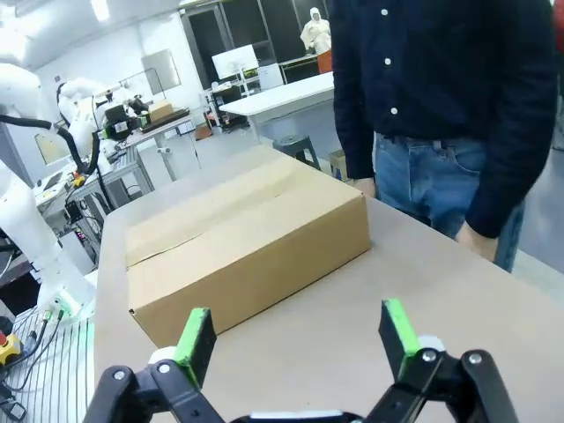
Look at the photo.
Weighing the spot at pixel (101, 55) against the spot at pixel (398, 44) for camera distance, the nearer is the spot at pixel (398, 44).
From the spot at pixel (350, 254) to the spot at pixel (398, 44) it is 345 millimetres.
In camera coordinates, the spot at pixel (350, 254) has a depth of 469 millimetres.
